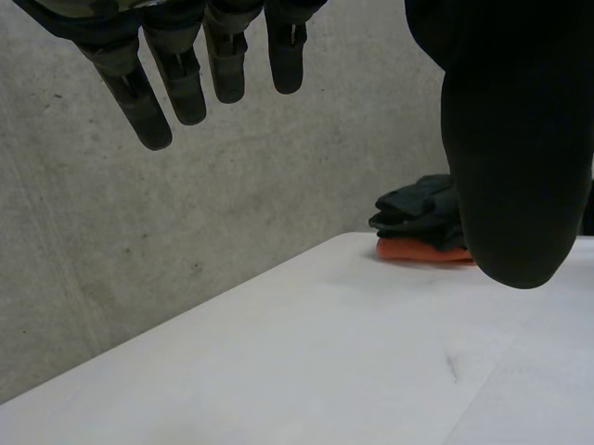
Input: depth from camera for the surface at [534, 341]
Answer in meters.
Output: 0.383
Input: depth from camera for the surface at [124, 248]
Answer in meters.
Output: 0.644
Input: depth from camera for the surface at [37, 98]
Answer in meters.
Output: 0.558
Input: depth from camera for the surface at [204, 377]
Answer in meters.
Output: 0.466
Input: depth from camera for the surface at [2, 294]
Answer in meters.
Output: 0.533
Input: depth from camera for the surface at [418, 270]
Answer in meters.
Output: 0.632
